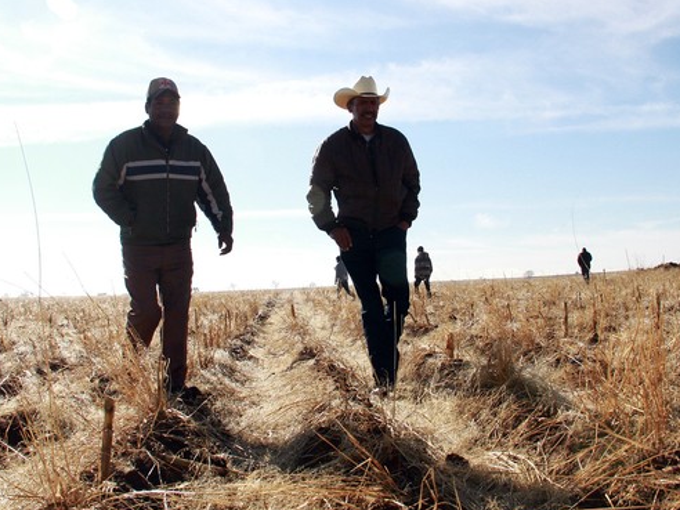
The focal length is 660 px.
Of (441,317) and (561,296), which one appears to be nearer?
(441,317)

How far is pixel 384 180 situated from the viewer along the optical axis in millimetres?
4792

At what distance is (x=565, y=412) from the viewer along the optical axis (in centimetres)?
338

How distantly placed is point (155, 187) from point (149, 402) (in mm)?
1874

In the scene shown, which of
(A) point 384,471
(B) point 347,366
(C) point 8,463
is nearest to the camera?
(A) point 384,471

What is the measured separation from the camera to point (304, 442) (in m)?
3.20

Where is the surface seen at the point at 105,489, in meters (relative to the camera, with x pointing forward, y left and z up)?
(2.31, 0.83, -0.83)

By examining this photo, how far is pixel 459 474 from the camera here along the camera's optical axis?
9.29 feet

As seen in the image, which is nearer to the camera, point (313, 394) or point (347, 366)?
point (313, 394)

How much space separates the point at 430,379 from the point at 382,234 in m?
1.15

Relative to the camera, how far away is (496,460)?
9.88 ft

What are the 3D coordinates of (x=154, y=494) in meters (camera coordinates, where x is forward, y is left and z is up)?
(2.43, 0.69, -0.88)

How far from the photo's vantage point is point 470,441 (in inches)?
135

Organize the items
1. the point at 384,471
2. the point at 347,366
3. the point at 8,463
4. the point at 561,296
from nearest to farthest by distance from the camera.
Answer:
the point at 384,471 → the point at 8,463 → the point at 347,366 → the point at 561,296

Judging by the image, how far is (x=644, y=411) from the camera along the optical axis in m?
2.75

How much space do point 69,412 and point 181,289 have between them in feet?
4.56

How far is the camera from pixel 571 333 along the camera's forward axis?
6.31 meters

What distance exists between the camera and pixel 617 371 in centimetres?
307

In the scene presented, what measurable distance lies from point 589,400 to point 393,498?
5.53 feet

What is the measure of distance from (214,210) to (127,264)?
0.79 meters

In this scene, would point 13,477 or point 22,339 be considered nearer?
point 13,477

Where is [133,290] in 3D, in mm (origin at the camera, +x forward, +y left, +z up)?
(4722, 1497, -259)

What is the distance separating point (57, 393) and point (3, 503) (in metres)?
1.96
